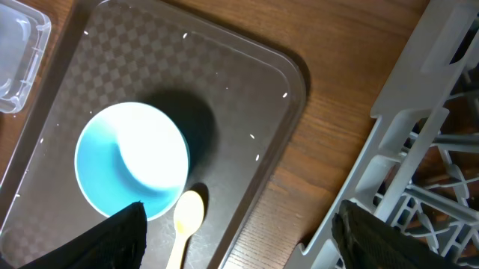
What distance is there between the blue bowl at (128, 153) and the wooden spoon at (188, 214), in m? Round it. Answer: 0.10
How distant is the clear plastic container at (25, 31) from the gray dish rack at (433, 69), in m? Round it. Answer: 0.45
